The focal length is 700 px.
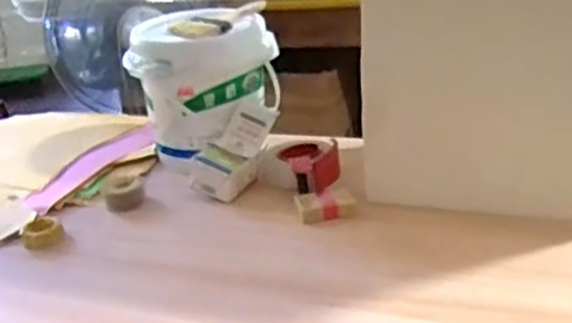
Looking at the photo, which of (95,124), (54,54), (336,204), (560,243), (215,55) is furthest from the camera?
(54,54)

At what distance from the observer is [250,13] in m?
1.332

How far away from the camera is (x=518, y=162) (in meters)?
1.052

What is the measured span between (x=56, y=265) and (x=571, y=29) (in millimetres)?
810

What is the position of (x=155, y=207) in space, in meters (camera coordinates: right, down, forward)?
(-0.221, 0.079, 1.178)

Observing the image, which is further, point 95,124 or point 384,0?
point 95,124

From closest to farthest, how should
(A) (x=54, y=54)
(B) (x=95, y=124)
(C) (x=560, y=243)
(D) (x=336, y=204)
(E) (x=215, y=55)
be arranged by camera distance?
1. (C) (x=560, y=243)
2. (D) (x=336, y=204)
3. (E) (x=215, y=55)
4. (B) (x=95, y=124)
5. (A) (x=54, y=54)

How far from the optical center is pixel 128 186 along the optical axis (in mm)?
1233

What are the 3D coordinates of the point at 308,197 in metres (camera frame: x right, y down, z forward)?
(0.035, 0.057, 1.132)

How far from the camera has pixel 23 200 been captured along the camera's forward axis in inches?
48.09

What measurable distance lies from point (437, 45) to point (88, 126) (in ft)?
2.569

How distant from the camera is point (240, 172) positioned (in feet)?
3.853

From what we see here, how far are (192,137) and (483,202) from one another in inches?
20.29

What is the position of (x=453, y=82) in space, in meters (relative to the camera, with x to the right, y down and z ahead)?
(0.247, -0.116, 1.058)

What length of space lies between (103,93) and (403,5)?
197.5cm

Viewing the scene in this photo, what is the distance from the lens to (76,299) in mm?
952

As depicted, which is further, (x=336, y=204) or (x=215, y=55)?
(x=215, y=55)

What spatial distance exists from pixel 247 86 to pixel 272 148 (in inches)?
4.92

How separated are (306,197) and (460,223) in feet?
0.780

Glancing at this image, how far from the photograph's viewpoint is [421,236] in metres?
1.050

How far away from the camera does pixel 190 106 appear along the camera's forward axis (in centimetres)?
123.0

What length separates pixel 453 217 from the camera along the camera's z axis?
1084 mm
